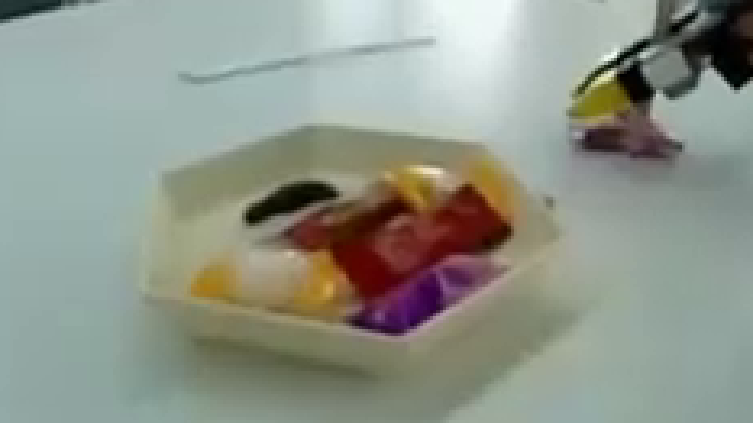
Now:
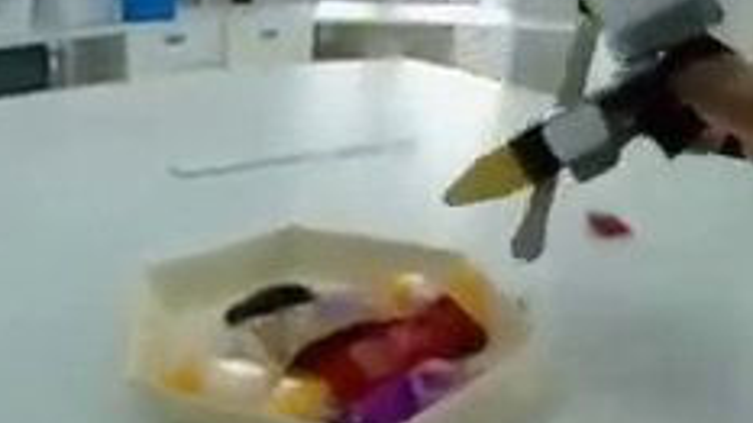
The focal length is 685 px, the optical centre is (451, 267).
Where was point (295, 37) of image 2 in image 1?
out of view
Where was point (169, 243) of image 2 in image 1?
[184, 148]
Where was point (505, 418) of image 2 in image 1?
[532, 315]
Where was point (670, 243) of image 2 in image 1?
[698, 140]
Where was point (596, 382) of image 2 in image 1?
[625, 279]
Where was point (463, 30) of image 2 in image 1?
out of view
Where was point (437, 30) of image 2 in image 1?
out of view
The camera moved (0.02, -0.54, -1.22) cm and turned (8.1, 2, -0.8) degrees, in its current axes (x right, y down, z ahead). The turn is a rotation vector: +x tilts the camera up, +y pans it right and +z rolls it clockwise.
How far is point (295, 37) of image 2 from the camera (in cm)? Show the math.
Same point in image 1: out of view, so can't triangulate
Depth ~ 263.2 cm
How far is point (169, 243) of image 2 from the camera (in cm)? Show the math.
Same point in image 1: (184, 148)
Lens distortion: too large to triangulate
Depth ~ 47.7 cm
